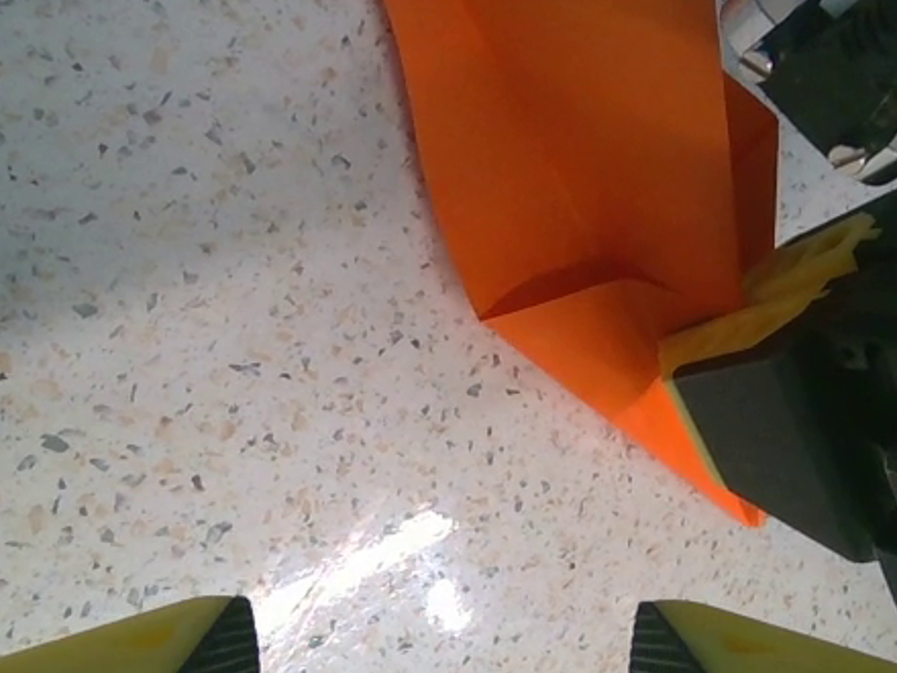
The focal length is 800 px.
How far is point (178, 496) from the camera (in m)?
0.166
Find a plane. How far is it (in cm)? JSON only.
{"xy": [575, 143], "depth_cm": 19.3}
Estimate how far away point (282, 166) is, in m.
0.174
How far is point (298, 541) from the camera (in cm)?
18.1
